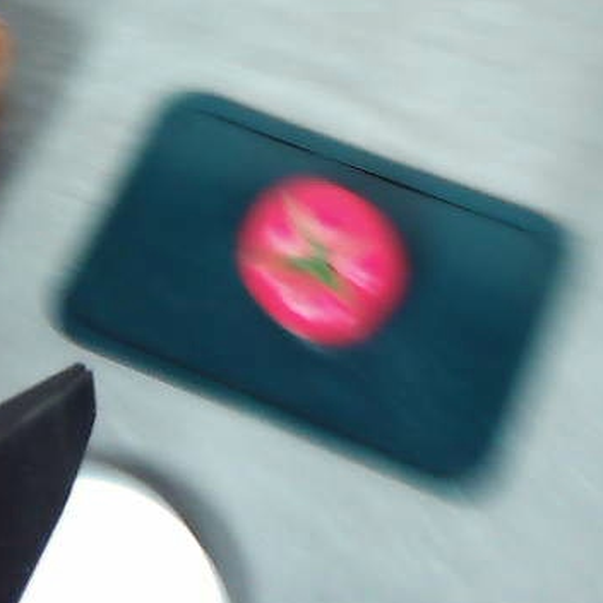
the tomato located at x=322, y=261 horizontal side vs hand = Left
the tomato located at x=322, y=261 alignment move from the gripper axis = Left by 0.03 metres, down by 0.09 metres
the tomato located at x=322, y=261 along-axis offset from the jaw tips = 0.23 metres
